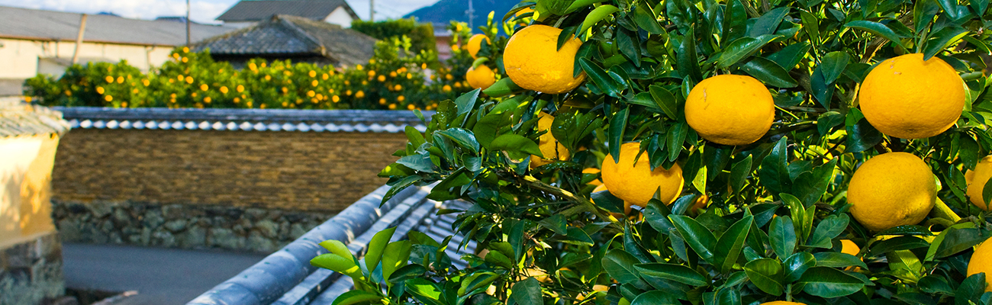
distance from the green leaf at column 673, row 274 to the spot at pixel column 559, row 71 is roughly 0.21 m
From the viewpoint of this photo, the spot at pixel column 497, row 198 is 0.73 m away.
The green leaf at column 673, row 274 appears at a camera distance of 0.65 m.
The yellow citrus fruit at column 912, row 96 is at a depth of 0.64 m.
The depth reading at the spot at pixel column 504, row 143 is 0.69 m.
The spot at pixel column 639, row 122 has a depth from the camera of 0.70 m.
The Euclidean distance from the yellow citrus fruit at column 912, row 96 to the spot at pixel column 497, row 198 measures 0.37 m.
